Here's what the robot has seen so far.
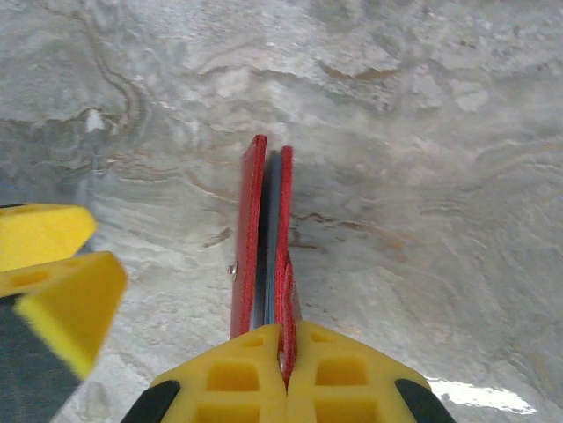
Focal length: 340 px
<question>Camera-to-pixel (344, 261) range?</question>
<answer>It's roughly 170 mm from the lens.</answer>
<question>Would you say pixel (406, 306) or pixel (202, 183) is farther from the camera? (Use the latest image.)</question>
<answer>Farther: pixel (202, 183)</answer>
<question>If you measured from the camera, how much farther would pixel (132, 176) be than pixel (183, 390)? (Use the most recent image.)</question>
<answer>The gap is 184 mm.</answer>
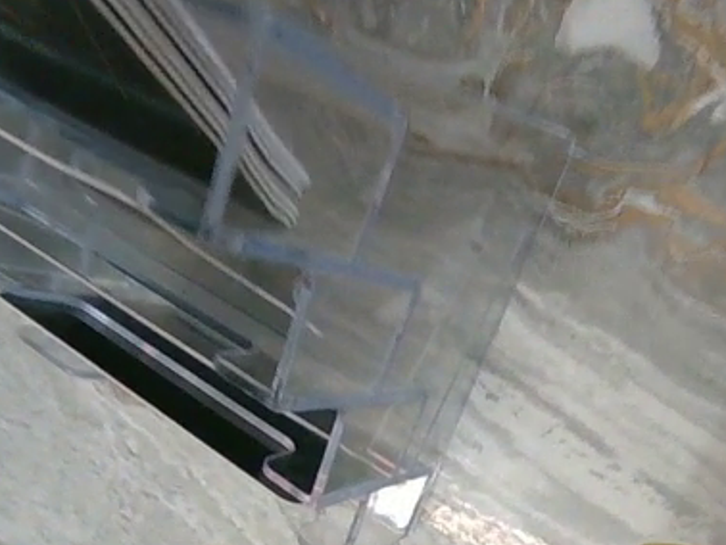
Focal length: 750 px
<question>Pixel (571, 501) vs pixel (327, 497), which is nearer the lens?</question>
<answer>Closer: pixel (327, 497)</answer>
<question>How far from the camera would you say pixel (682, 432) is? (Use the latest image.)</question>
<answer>Pixel (682, 432) sits about 143 mm away.</answer>
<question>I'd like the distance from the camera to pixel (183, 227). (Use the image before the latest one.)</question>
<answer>It's roughly 222 mm from the lens.</answer>
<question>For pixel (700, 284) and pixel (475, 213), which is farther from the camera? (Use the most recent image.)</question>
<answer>Pixel (475, 213) is more distant.</answer>
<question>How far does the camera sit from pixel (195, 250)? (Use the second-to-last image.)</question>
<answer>217 mm or so.</answer>
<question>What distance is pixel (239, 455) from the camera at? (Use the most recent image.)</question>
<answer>About 132 mm.</answer>
